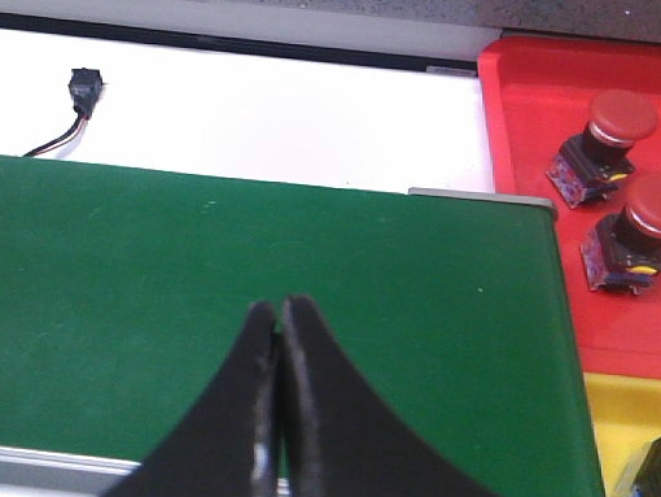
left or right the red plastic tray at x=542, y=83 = right
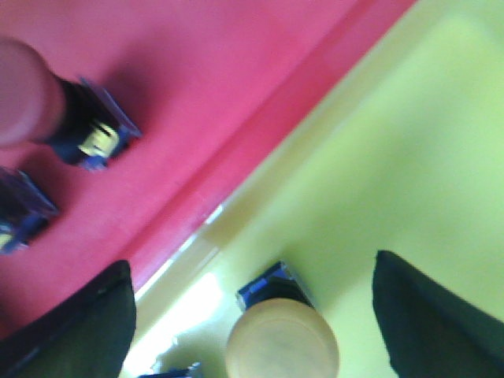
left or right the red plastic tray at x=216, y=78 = left
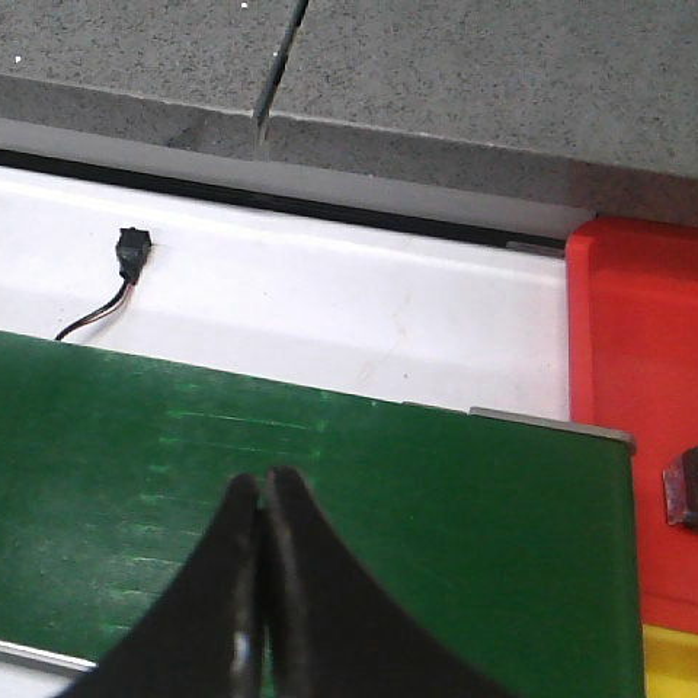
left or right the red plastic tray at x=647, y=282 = right
